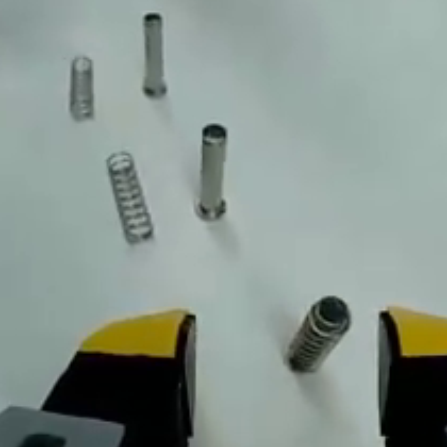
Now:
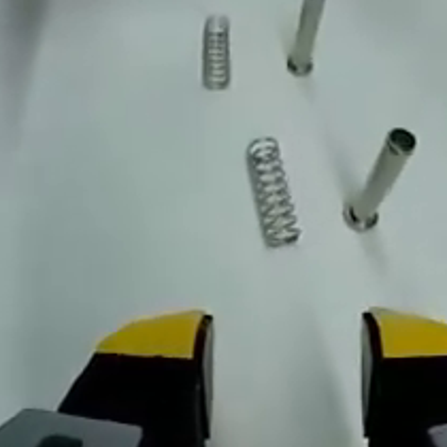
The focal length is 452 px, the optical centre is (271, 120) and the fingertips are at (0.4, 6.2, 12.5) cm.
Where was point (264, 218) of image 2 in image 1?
[126, 221]
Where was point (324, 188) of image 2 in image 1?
[178, 190]
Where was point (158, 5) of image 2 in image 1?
[33, 53]
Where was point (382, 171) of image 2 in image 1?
[206, 163]
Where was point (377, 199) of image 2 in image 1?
[216, 190]
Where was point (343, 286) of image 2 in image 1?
[198, 269]
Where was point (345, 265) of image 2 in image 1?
[197, 252]
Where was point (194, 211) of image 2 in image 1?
[69, 224]
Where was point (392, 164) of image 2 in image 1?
[212, 156]
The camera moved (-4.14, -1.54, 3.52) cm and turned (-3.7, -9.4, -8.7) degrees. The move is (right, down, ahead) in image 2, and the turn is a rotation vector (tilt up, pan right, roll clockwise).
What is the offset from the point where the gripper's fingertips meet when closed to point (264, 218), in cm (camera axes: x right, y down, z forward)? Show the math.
In image 1: (126, 221)
Lens distortion: too large to triangulate
Depth ≈ 20.1 cm
Right of the camera = (x - centre x) × depth / focal length = (264 - 271) × 20.1 / 452 = -0.3 cm
Down from the camera = (y - centre y) × depth / focal length = (218 - 120) × 20.1 / 452 = 4.4 cm
Offset = (right, down, depth) - fingertips = (-0.3, 4.4, 20.1) - (0.4, 6.2, 12.5) = (-0.7, -1.8, 7.6) cm
If I closed now, would that point be between the fingertips? no
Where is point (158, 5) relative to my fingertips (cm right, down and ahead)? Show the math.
In image 1: (33, 53)
Lens distortion: too large to triangulate
Depth ≈ 30.6 cm
Right of the camera ≈ -8.0 cm
Down from the camera ≈ -8.1 cm
Offset = (right, down, depth) - fingertips = (-8.0, -8.1, 30.6) - (0.4, 6.2, 12.5) = (-8.4, -14.3, 18.1) cm
If I closed now, would that point be between the fingertips? no
